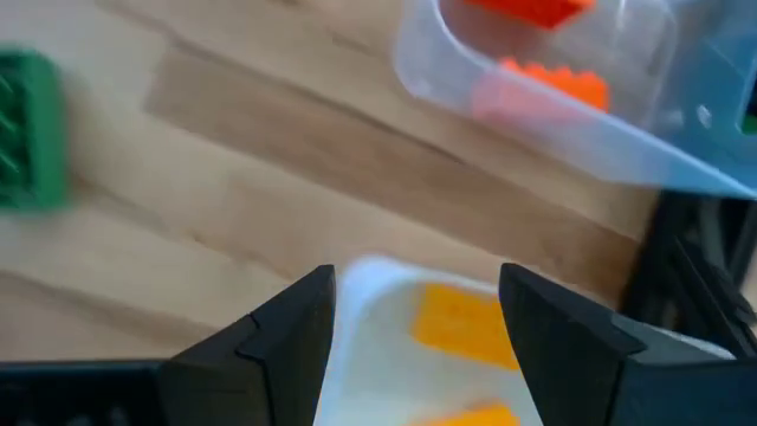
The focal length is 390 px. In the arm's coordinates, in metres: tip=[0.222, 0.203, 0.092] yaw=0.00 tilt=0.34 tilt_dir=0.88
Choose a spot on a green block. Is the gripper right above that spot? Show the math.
Green block: pixel (32, 130)
Where the gripper would land: (363, 228)
Offset right in the picture ≈ -0.138 m
Offset up in the picture ≈ 0.046 m
Picture right, in the arm's axes = (cos(yaw), sin(yaw)) = (cos(0.00), sin(0.00)) = (1.000, 0.000)
Picture up, in the arm's axes = (-sin(yaw), cos(yaw)) = (0.000, 1.000)
Move = offset right * picture right + offset up * picture up = -0.138 * (1.000, 0.000) + 0.046 * (0.000, 1.000) = (-0.138, 0.046) m
Goal = tip + move = (0.222, 0.203) + (-0.138, 0.046) = (0.084, 0.249) m
Distance to move = sqrt((-0.138)^2 + 0.046^2) = 0.145 m
Lined up (within 0.02 m)? 0.145 >= 0.02, so no
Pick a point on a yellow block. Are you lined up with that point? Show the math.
Yellow block: pixel (458, 326)
Where the gripper would land: (363, 228)
Offset right in the picture ≈ 0.056 m
Offset up in the picture ≈ -0.059 m
Picture right, in the arm's axes = (cos(yaw), sin(yaw)) = (cos(0.00), sin(0.00)) = (1.000, 0.000)
Picture up, in the arm's axes = (-sin(yaw), cos(yaw)) = (0.000, 1.000)
Move = offset right * picture right + offset up * picture up = 0.056 * (1.000, 0.000) + (-0.059) * (0.000, 1.000) = (0.056, -0.059) m
Goal = tip + move = (0.222, 0.203) + (0.056, -0.059) = (0.278, 0.144) m
Distance to move = sqrt(0.056^2 + (-0.059)^2) = 0.081 m
Lined up (within 0.02 m)? 0.081 >= 0.02, so no
